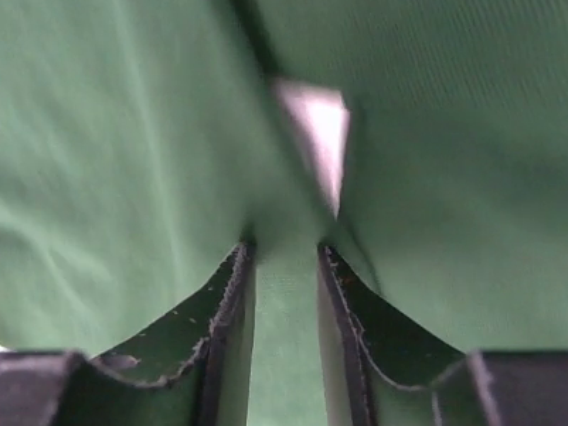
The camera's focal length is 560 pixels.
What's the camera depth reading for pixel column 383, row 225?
6 inches
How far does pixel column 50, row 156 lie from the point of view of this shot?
7 inches
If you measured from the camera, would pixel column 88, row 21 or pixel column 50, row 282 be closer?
pixel column 88, row 21
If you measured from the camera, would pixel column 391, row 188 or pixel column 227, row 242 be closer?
pixel column 391, row 188
